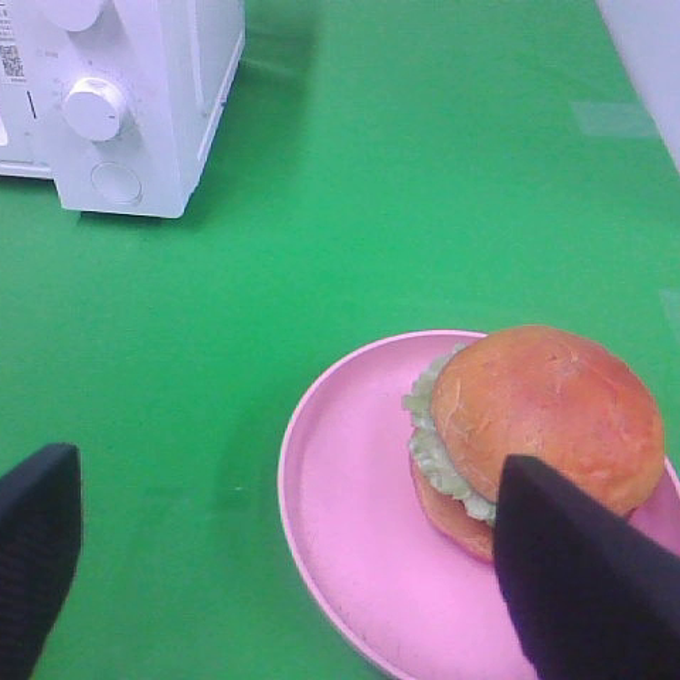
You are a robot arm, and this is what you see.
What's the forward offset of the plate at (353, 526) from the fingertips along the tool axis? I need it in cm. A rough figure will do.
20

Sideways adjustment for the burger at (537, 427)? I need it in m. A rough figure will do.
right: 0.11

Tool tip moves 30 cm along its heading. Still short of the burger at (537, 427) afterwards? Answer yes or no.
no

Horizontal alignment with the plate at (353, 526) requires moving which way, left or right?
right

